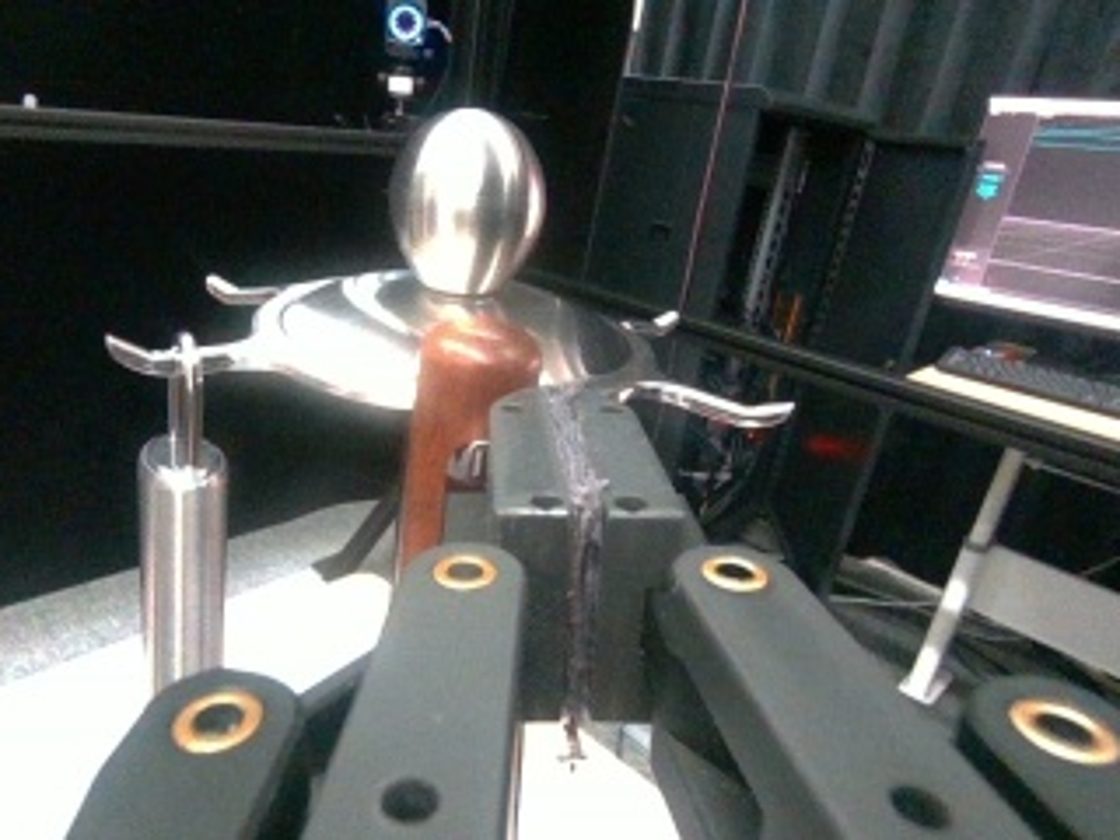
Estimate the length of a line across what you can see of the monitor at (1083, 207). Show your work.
Actual size ≈ 36.0 cm
Edge pixels: (1077, 327), (1090, 103)
Size in pixels = √((1090 − 1077)² + (327 − 103)²) = 224 px
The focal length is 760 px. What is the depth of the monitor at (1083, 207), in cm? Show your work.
Depth = focal length × actual size ÷ size in pixels = 760 × 36.0 ÷ 224 = 122.1 cm
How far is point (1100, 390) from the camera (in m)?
1.204
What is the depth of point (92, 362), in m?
1.323
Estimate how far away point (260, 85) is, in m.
1.281
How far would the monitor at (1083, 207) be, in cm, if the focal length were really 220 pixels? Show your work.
Depth = focal length × actual size ÷ size in pixels = 220 × 36.0 ÷ 224 = 35.4 cm
